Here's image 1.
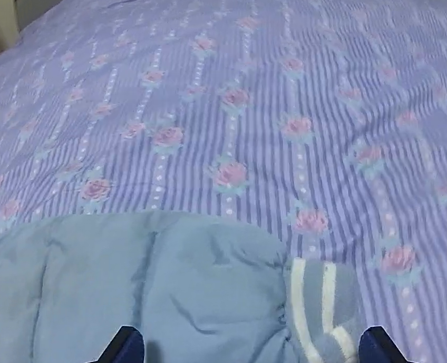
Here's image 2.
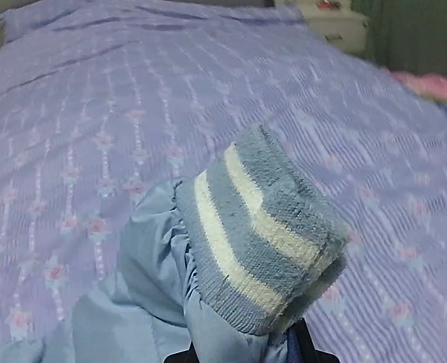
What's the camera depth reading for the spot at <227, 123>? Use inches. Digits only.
19.6
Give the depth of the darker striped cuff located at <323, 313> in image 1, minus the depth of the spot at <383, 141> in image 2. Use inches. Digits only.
-12.1
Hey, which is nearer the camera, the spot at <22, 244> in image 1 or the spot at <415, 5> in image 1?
spot at <22, 244> in image 1
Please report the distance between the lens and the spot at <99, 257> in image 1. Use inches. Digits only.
6.5
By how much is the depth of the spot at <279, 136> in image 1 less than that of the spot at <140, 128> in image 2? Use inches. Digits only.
9.9
